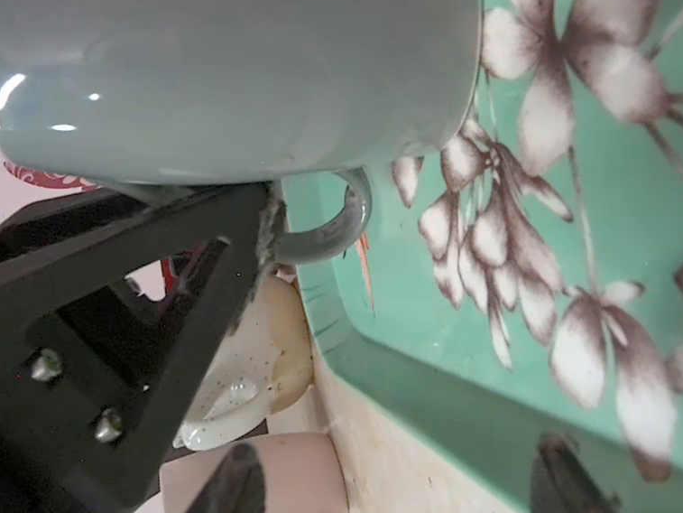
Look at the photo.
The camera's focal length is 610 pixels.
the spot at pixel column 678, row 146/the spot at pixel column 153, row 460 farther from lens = The spot at pixel column 153, row 460
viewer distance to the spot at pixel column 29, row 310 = 161 mm
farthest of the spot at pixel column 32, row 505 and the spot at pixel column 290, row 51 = The spot at pixel column 32, row 505
